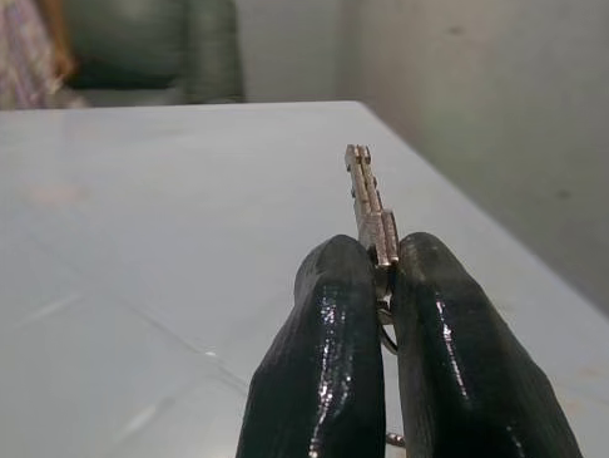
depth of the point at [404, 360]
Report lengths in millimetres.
80
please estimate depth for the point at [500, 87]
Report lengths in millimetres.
762
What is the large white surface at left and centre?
A white tabletop
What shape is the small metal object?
Long and narrow
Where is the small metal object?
It is held between the two black gripper fingers.
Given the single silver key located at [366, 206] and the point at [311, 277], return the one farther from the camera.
single silver key located at [366, 206]
